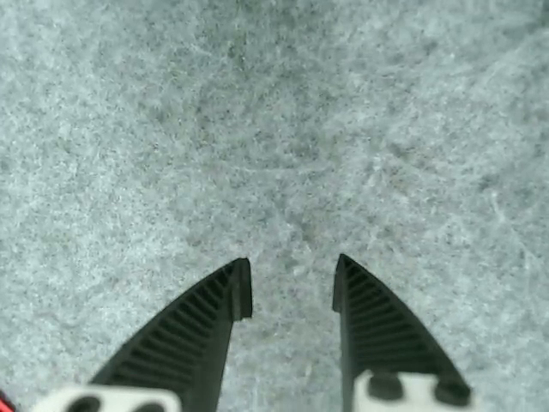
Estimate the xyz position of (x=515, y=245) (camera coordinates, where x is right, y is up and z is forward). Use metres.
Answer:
(0.106, -0.017, 0.170)

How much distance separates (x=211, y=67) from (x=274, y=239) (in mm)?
76

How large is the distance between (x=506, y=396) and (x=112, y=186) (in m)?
0.21

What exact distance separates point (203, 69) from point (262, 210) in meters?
0.06

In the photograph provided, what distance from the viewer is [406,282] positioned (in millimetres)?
176

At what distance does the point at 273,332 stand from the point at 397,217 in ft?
0.26

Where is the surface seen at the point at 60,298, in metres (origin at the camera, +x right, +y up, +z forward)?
(-0.099, -0.043, 0.181)

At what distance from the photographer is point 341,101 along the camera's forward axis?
0.15m

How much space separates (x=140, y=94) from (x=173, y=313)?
9.5 centimetres

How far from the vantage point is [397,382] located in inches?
2.97

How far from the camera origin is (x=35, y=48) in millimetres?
152

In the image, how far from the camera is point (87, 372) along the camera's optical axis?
191 millimetres

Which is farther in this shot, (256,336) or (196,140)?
(256,336)

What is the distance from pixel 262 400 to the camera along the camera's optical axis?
0.635 feet

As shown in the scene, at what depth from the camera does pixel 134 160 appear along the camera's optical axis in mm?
163

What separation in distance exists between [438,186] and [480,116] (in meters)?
0.03

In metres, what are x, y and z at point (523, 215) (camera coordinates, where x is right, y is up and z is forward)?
(0.107, -0.004, 0.166)

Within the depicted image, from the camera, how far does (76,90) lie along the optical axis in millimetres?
157

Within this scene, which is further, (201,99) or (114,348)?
(114,348)

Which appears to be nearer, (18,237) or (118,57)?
(118,57)

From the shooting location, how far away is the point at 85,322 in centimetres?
18.4
